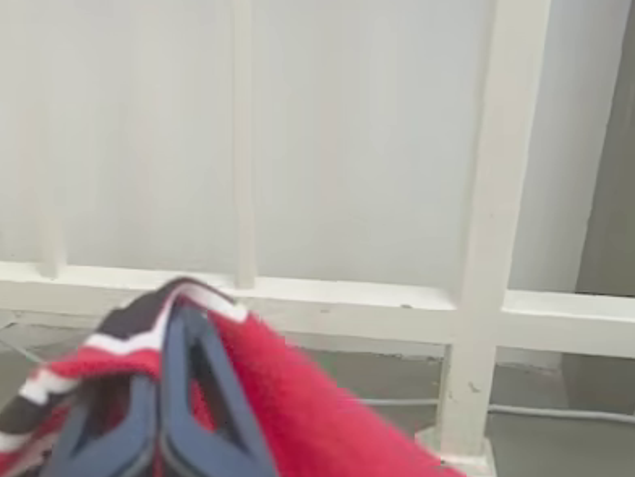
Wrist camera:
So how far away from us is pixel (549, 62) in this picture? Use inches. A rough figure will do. 34 inches
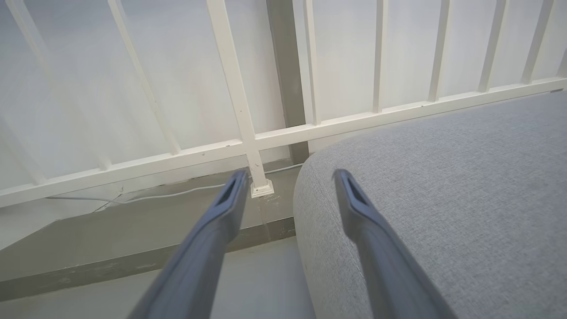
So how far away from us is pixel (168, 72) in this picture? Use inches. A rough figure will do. 28 inches
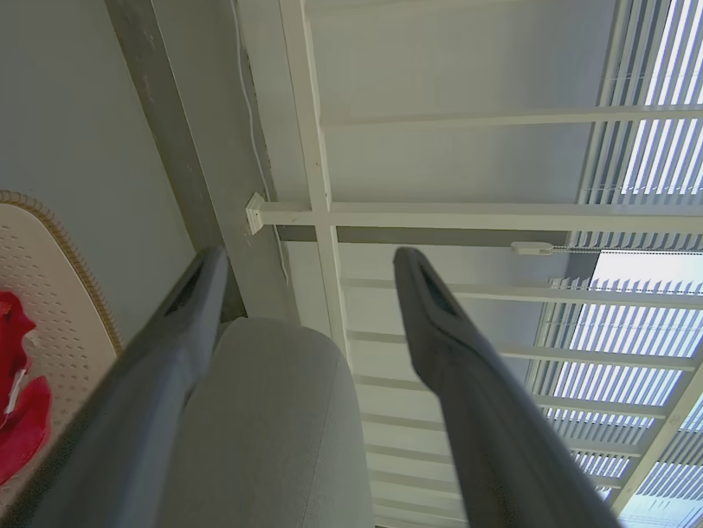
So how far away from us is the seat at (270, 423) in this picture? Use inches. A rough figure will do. 24 inches
